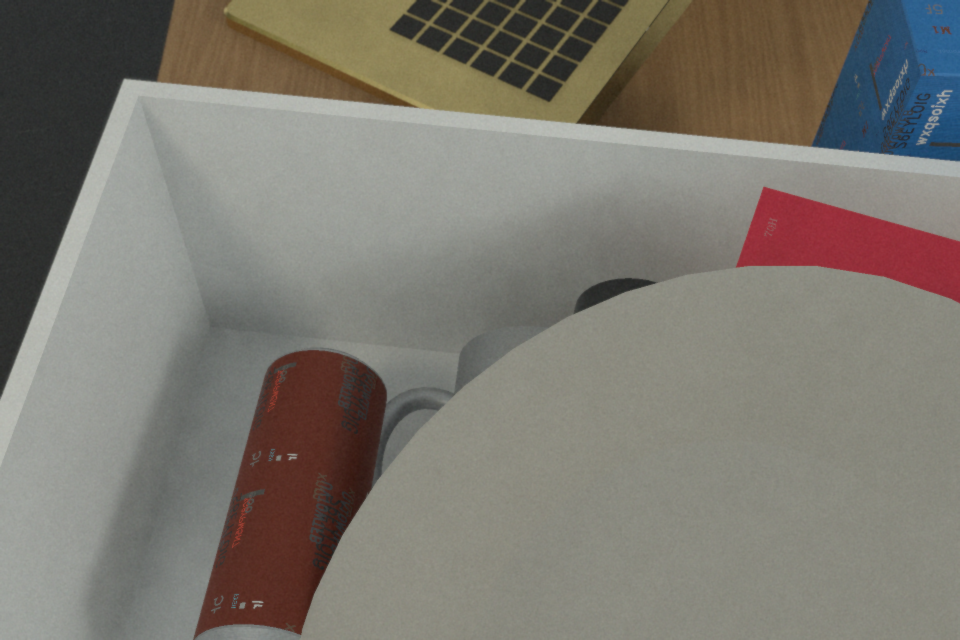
Input: Compare the spot at column 105, row 285 with the spot at column 656, row 613: which one is closer to the camera?
Output: spot at column 656, row 613
Input: Find how much deeper the spot at column 547, row 59 is than the spot at column 572, row 375 in this image. [centimeters]
Output: 27.8
Input: Can you tell me whether the spot at column 538, row 177 or the spot at column 588, row 91 is closer to the camera?
Output: spot at column 538, row 177
Input: Depth estimate for the spot at column 237, row 405, please. [centimeters]
Output: 56.8
